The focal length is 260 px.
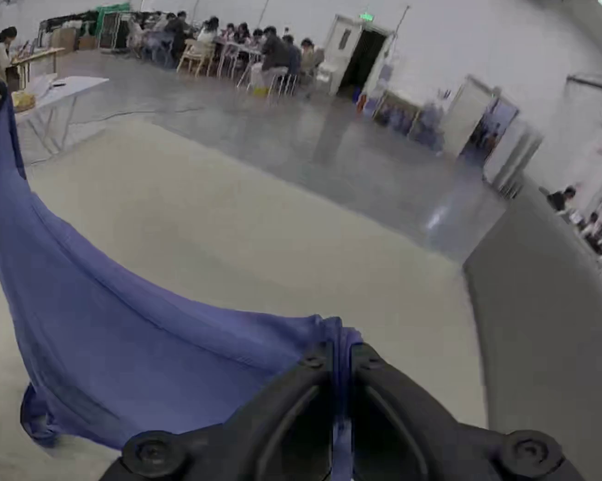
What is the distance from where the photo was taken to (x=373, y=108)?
581.4 cm

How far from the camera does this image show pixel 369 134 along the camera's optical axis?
175.15 inches

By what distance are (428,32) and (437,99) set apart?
1.764 m

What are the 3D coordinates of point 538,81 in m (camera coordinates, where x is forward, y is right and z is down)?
(3.895, 5.842, -4.160)

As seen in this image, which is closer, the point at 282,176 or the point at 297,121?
the point at 282,176

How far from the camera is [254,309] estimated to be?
0.665 metres

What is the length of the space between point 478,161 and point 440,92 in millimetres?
2610

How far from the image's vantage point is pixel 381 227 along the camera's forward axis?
113.7 centimetres

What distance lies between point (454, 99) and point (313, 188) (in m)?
5.613

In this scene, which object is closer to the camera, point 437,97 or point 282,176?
point 282,176

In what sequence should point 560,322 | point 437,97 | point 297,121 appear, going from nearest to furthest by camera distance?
1. point 560,322
2. point 297,121
3. point 437,97

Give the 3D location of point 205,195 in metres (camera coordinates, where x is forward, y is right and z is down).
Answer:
(0.943, -0.362, -0.166)

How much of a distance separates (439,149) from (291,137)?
4231 millimetres

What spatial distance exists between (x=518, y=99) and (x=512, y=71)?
749 millimetres

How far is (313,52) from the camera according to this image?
4403mm

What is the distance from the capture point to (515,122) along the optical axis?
14.890 feet

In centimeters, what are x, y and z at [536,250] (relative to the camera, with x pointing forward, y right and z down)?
(64.1, 79.4, 3.8)

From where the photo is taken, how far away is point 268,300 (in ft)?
2.292

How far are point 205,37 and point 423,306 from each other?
5463 millimetres

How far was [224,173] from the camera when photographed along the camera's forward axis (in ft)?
3.604

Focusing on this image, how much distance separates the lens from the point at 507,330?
2.120 ft

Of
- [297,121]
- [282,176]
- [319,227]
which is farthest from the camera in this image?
[297,121]

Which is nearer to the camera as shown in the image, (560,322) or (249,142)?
(560,322)
